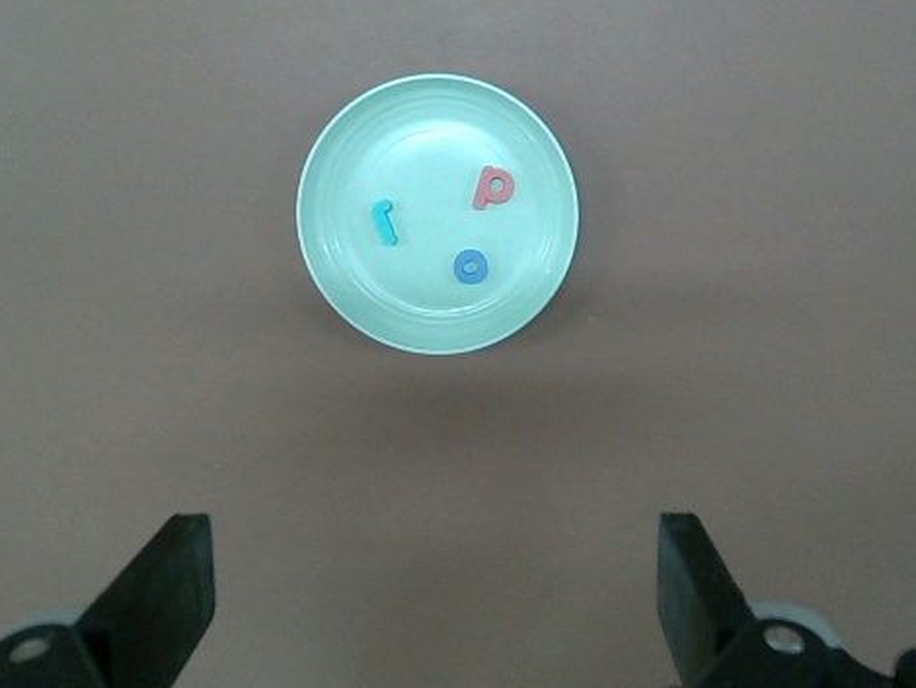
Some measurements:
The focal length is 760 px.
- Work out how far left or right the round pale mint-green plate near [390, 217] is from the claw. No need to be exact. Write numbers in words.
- Fifty-nine millimetres to the left
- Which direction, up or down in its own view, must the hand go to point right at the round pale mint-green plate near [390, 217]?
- Up
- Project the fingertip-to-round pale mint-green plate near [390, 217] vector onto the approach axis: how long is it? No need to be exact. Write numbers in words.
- Three hundred ninety-one millimetres
